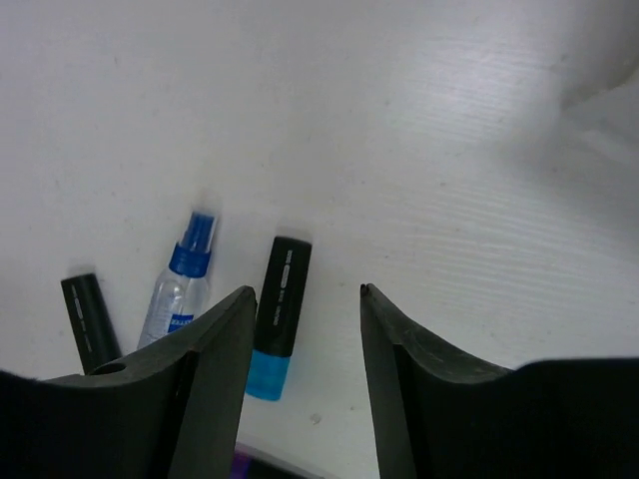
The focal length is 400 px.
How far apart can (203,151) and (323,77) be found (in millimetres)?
87

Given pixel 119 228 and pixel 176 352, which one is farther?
pixel 119 228

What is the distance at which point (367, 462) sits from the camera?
0.856 feet

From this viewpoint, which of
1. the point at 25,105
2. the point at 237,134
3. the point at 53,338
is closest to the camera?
the point at 237,134

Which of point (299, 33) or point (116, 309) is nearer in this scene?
point (299, 33)

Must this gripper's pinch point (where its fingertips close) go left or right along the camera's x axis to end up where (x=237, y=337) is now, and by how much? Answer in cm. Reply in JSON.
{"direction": "left", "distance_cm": 2.0}

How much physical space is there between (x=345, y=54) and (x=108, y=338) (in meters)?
0.24

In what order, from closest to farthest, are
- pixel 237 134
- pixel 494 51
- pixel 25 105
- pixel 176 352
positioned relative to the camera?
pixel 176 352
pixel 494 51
pixel 237 134
pixel 25 105

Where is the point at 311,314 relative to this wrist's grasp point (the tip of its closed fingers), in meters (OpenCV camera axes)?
(-0.001, 0.027, 0.103)

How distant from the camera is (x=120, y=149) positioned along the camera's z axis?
0.843 feet

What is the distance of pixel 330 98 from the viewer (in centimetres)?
22.9

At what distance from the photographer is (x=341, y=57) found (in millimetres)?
224

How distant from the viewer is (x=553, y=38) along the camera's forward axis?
20.4 centimetres

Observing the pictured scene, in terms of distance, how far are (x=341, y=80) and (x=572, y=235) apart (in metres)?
0.16

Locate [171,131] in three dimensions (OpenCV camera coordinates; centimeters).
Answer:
(-9.5, -7.0, 24.9)

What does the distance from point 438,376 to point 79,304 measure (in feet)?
0.90

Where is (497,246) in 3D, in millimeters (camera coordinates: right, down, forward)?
(101, 3, 225)

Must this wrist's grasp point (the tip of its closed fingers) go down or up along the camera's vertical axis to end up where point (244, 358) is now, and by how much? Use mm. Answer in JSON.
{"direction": "down", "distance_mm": 18}

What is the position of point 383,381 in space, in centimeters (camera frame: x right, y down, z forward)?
(1.5, 3.4, 9.7)

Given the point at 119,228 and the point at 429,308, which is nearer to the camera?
the point at 429,308

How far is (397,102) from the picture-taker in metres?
0.22

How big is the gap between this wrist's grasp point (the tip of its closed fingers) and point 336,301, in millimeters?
101

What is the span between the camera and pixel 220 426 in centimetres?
9.8

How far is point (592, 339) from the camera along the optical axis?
224mm

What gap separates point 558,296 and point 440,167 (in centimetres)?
10.0

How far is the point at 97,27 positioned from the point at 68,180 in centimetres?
10.1

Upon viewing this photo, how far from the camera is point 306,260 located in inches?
9.37
